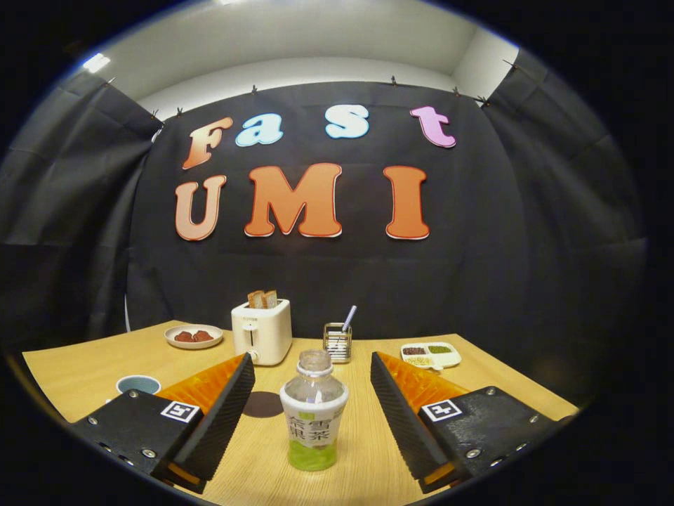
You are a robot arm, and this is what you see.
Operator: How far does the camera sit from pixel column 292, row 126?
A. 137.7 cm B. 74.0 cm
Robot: B.
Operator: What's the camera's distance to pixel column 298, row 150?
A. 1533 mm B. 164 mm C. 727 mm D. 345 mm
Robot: C.
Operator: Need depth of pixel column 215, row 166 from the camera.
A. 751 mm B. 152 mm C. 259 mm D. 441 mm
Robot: A.
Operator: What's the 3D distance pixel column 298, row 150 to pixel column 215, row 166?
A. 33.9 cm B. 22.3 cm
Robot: A.
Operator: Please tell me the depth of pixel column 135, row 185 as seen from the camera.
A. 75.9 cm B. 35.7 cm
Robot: A.
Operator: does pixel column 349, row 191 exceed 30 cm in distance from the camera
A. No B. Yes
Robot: B.
